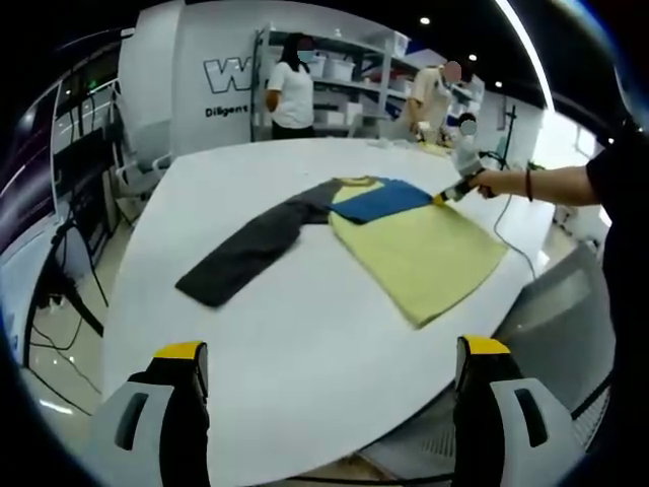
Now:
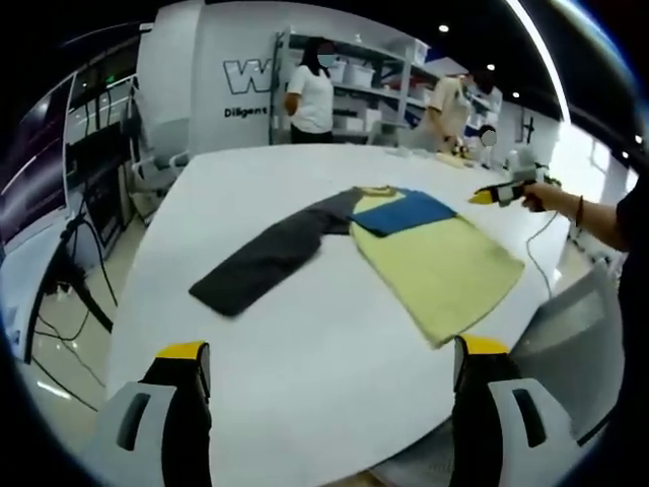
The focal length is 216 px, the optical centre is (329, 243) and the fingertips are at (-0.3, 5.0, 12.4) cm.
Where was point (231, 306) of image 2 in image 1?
[215, 297]
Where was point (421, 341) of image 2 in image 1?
[401, 322]
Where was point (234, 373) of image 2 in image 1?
[222, 362]
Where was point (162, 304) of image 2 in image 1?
[150, 302]
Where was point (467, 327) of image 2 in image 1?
[449, 307]
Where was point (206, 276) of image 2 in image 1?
[190, 271]
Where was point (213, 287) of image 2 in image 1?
[197, 281]
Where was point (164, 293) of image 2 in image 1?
[151, 291]
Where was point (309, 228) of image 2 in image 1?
[288, 220]
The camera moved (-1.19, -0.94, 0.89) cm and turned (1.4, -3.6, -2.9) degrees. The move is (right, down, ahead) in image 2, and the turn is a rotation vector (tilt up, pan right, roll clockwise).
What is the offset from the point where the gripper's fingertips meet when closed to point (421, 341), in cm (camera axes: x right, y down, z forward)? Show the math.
In image 1: (401, 322)
Lens distortion: too large to triangulate
Depth ≈ 22.0 cm
Right of the camera ≈ 10.9 cm
Down from the camera ≈ 11.6 cm
Offset = (right, down, depth) - fingertips = (10.9, 11.6, 22.0) - (-0.3, 5.0, 12.4) = (11.2, 6.6, 9.6) cm
Would closing now pinch that exact spot? no
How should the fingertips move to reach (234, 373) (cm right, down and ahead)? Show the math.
In image 1: (222, 362)
Lens distortion: too large to triangulate
Depth ≈ 17.2 cm
Right of the camera ≈ -9.4 cm
Down from the camera ≈ 13.1 cm
Offset = (right, down, depth) - fingertips = (-9.4, 13.1, 17.2) - (-0.3, 5.0, 12.4) = (-9.1, 8.1, 4.8) cm
Would closing now pinch that exact spot? no
